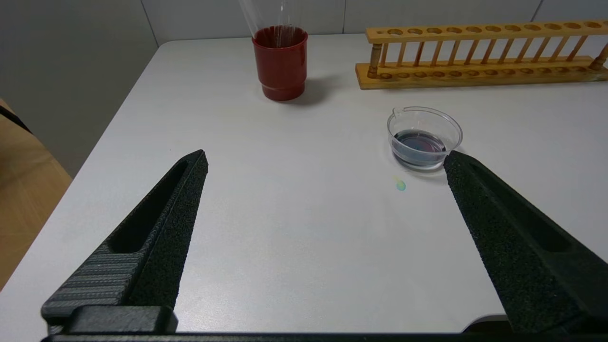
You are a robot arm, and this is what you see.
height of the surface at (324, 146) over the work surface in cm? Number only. 0.0
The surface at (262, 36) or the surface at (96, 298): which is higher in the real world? surface at (96, 298)
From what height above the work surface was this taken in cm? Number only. 28.4
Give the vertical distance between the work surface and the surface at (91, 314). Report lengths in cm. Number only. 22.0
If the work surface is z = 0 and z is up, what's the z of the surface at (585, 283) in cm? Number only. 21.7
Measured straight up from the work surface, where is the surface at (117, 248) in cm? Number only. 21.4
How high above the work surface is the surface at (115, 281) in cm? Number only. 21.7
